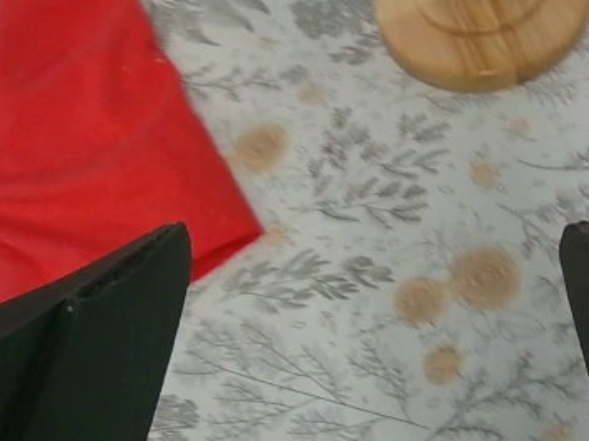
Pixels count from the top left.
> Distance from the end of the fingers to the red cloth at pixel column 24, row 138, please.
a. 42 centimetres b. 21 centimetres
a. 42 centimetres
